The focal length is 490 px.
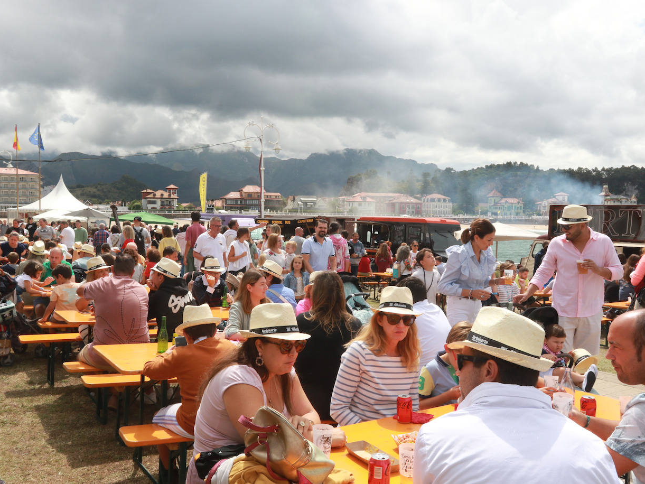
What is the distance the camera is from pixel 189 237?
9.87 metres

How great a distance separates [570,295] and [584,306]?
0.50ft

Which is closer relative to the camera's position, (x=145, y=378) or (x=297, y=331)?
(x=297, y=331)

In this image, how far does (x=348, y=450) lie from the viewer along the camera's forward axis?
2.42 m

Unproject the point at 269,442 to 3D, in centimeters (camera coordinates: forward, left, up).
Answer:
(179, 19, -73)

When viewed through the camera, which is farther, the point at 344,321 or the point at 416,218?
the point at 416,218

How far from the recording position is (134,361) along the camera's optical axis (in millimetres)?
4497

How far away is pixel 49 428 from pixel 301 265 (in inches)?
161

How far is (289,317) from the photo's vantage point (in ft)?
8.33

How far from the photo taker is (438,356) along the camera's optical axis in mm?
3391

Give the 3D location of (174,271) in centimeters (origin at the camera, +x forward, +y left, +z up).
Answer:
(564, 170, -34)

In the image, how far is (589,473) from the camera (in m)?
1.37

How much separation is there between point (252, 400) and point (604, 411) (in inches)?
91.8

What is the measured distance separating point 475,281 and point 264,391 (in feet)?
10.8

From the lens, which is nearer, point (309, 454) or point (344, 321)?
point (309, 454)

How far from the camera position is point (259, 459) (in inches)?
71.2

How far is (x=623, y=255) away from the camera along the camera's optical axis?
14396mm

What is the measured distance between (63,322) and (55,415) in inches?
67.2

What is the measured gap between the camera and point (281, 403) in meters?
2.77

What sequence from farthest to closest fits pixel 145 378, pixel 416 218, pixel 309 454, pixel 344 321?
1. pixel 416 218
2. pixel 145 378
3. pixel 344 321
4. pixel 309 454

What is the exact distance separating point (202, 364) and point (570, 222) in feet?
11.8

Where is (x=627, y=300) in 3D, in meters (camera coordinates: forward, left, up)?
(10.11, -6.26, -1.20)

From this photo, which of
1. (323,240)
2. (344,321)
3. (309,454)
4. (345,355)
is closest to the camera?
(309,454)
